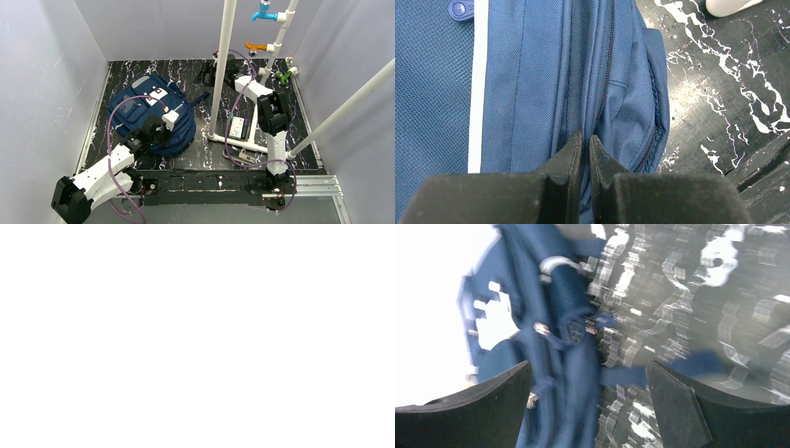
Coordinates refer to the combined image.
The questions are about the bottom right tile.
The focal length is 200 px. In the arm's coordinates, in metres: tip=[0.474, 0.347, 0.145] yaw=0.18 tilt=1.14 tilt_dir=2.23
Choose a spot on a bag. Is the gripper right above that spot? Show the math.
Bag: pixel (572, 294)
Spot straight below the gripper: (659, 357)
Error right in the picture ~ -0.093 m
Error up in the picture ~ 0.083 m
Picture right, in the arm's axes = (cos(yaw), sin(yaw)) = (cos(0.18), sin(0.18)) = (0.984, 0.179)
Picture up, in the arm's axes = (-sin(yaw), cos(yaw)) = (-0.179, 0.984)
Move = error right * picture right + error up * picture up = -0.093 * (0.984, 0.179) + 0.083 * (-0.179, 0.984) = (-0.106, 0.065) m
Goal = tip + move = (0.474, 0.347) + (-0.106, 0.065) = (0.368, 0.412) m
Distance to move = sqrt((-0.106)**2 + 0.065**2) = 0.124 m
Lined up (within 0.02 m)? 0.124 >= 0.02, so no
